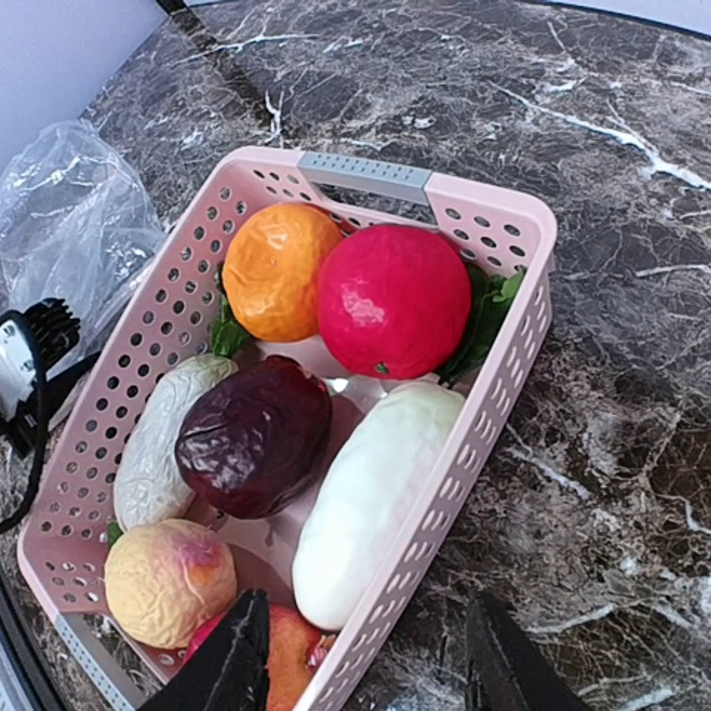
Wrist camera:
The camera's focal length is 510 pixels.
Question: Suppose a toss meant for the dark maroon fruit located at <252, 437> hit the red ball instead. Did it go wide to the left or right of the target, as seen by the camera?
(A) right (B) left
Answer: A

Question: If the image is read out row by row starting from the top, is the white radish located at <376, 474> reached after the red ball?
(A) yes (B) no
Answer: A

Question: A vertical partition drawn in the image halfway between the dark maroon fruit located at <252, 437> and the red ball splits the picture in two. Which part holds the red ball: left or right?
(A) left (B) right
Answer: B

